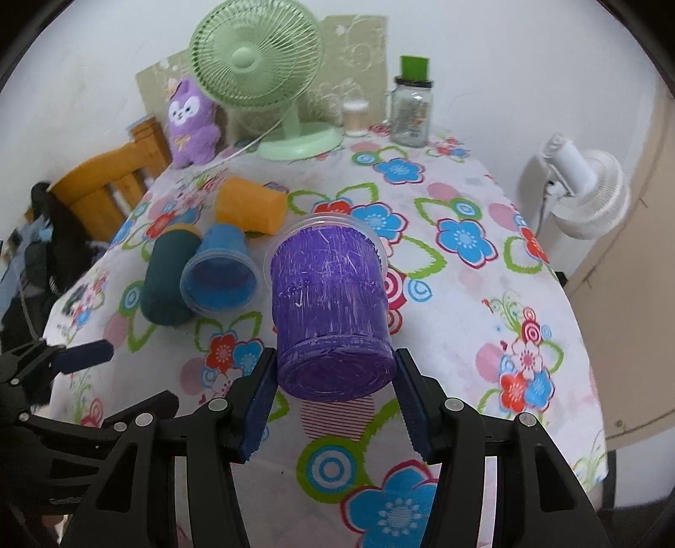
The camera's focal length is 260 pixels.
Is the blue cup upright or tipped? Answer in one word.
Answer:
Tipped
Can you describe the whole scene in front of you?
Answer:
A black gripper is holding a purple cup above a table with a colourful floral cloth. Orange, blue and dark green cups lie to the left, with a purple plush toy, a green fan and a jar with a green top towards the back. A white fan is off to the right, and a wooden chair is on the left.
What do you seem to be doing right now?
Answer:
Picking up or moving cups
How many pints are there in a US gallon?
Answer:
Eight pints
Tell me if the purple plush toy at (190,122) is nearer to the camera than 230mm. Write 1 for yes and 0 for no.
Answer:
0
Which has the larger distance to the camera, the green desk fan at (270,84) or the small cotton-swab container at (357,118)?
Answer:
The small cotton-swab container is the farther one.
